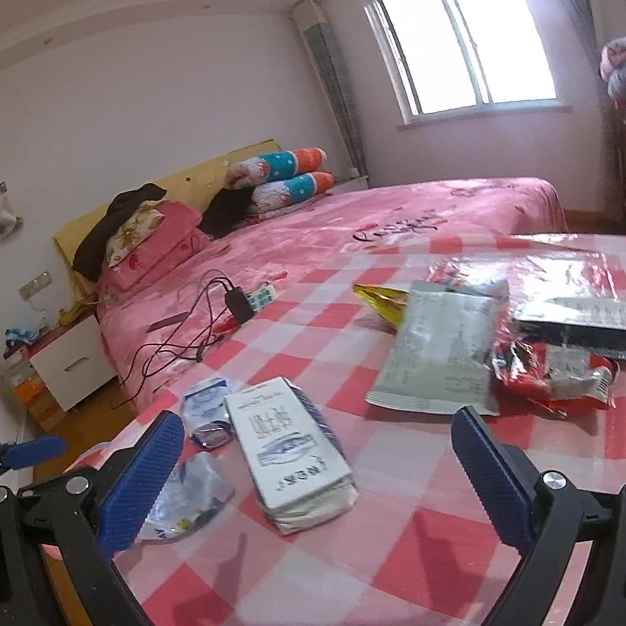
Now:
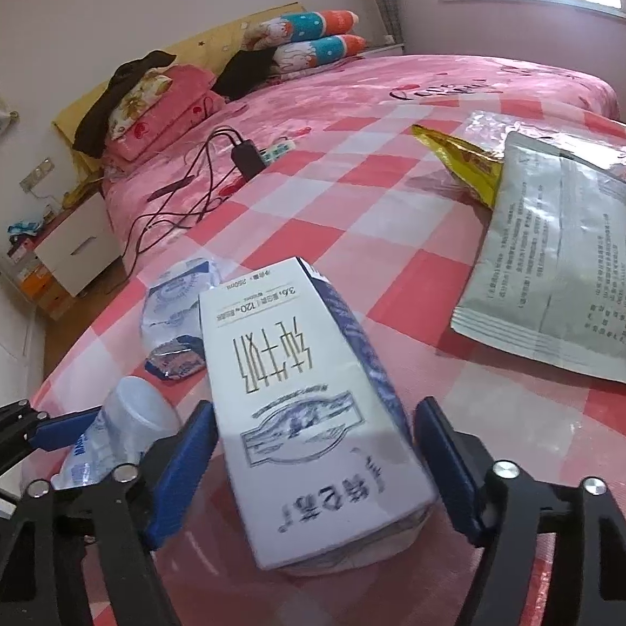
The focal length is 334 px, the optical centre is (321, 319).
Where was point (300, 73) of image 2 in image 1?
[275, 212]
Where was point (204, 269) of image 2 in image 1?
[223, 384]
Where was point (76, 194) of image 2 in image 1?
[72, 313]
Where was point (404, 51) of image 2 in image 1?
[367, 184]
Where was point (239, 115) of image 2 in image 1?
[222, 255]
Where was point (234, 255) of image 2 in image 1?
[240, 377]
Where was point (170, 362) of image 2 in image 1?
[208, 436]
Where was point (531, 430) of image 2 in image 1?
[418, 448]
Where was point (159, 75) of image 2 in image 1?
[152, 209]
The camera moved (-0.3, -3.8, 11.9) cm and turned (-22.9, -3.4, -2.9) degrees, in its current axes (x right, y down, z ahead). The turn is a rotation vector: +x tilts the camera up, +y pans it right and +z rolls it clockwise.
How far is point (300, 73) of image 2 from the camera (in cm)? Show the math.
Same point in image 1: (275, 212)
Lens distortion: too large to triangulate
Estimated depth ≈ 155.3 cm
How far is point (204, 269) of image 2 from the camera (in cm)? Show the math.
Same point in image 1: (223, 384)
Lens distortion: small
Without the rotation = (223, 384) rotated by (22.9, 3.4, 2.9) degrees = (244, 244)
Parallax in x = 244 - 204 = 40 px
Pixels from centre = 244 - 321 = -77 px
Depth = (focal length · move right - pixels from centre · move ahead) / parallax = (334 · (-0.3) - (-77) · 11.9) / 40 = (-100.2 - (-916.3)) / 40 = 816.1 / 40 = 20.4 cm
